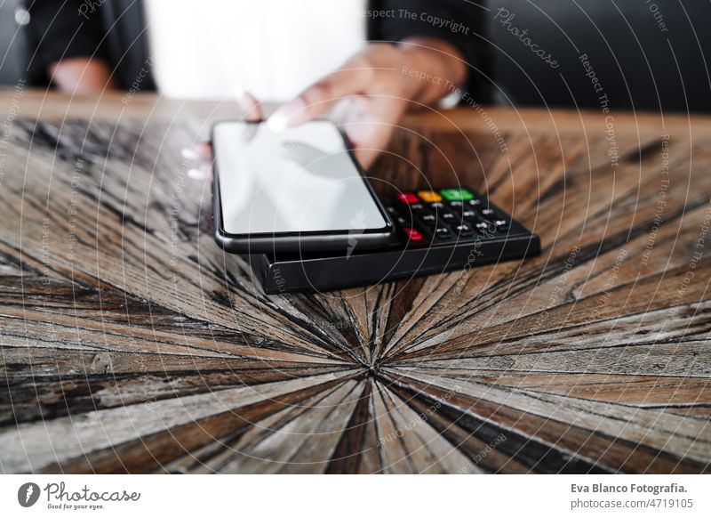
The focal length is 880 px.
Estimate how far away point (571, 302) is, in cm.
36.5
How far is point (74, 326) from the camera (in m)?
0.34
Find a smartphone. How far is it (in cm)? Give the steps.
Pixel: (291, 191)
Endpoints: (213, 165), (393, 225)
Apparent size = √((393 - 213)² + (225 - 165)²) = 190 px
Physical size ≈ 8.4 cm
Distance = focal length · physical size / apparent size = 880 · 8.4 / 190 = 38.9 cm
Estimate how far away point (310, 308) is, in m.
0.36
